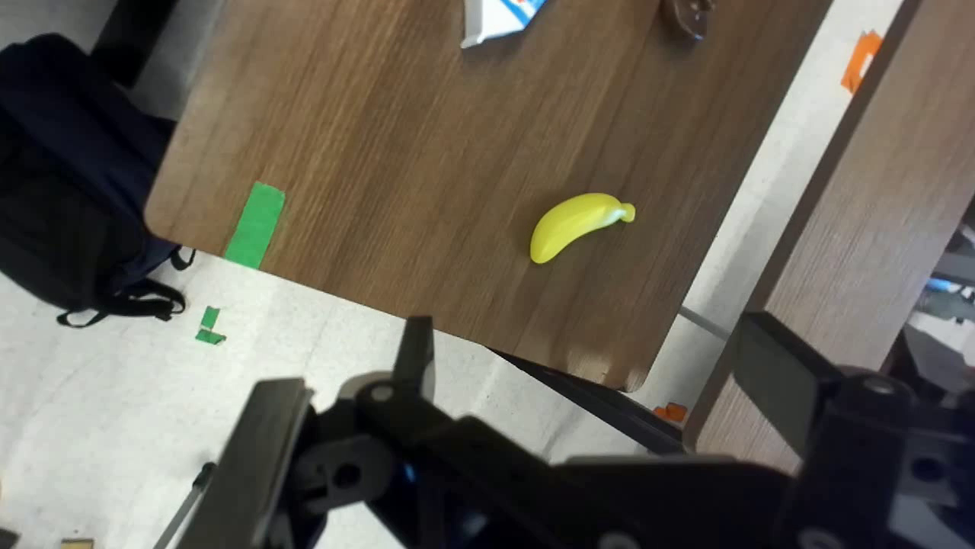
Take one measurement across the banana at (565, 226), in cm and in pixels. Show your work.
Physical span ~ 8.7 cm
Edges: (529, 244), (619, 201)
Apparent span = sqrt((619 - 529)**2 + (244 - 201)**2) = 100 px
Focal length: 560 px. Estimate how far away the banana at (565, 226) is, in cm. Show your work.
Distance = focal length * physical span / apparent span = 560 * 8.7 / 100 = 48.7 cm
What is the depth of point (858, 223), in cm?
55.2
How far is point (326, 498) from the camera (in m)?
0.111
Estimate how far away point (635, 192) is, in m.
0.515
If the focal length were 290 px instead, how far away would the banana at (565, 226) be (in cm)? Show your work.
Distance = focal length * physical span / apparent span = 290 * 8.7 / 100 = 25.2 cm
